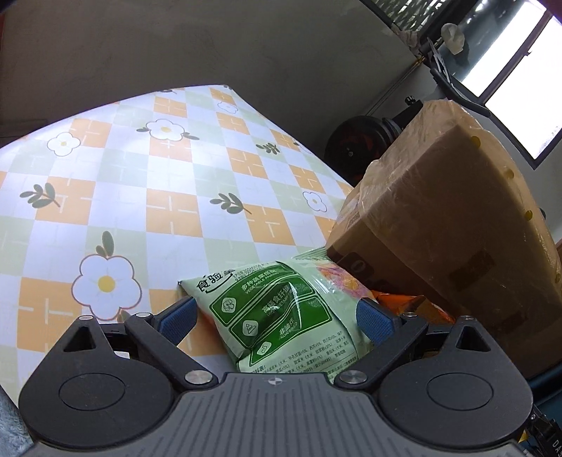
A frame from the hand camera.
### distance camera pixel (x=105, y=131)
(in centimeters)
24.8 centimeters

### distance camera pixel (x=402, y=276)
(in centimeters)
23.4 centimeters

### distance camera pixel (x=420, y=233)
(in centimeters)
20.6 centimeters

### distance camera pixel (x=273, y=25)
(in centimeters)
82.8 centimeters

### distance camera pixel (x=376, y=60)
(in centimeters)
111.9 centimeters

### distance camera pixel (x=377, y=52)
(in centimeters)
107.5 centimeters

